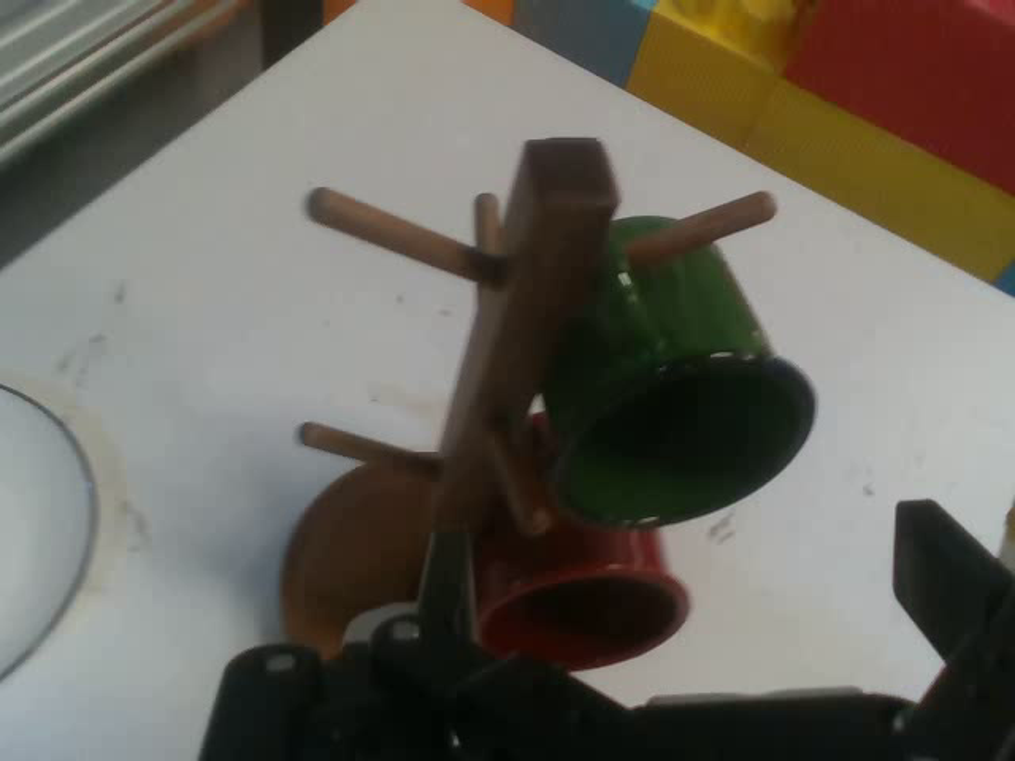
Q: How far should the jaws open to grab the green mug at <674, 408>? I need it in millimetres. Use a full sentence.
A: The real width of the green mug at <674, 408> is roughly 74 mm.
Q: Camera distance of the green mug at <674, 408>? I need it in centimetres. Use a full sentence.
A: The estimated depth of the green mug at <674, 408> from the camera is 36.3 cm.
